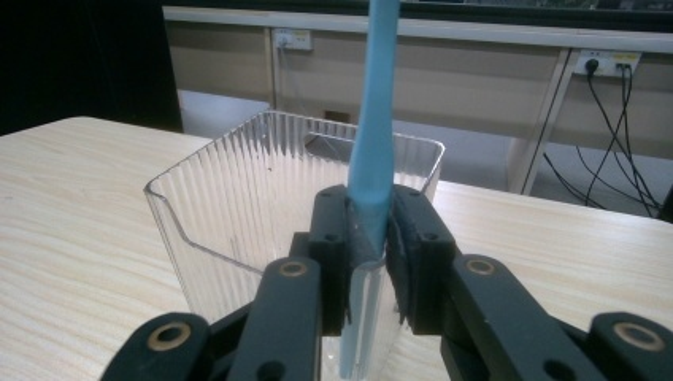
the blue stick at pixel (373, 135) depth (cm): 8.6
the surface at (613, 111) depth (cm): 113.0
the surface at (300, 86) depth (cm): 143.3
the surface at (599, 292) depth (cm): 23.9
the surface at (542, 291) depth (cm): 23.8
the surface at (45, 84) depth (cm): 102.3
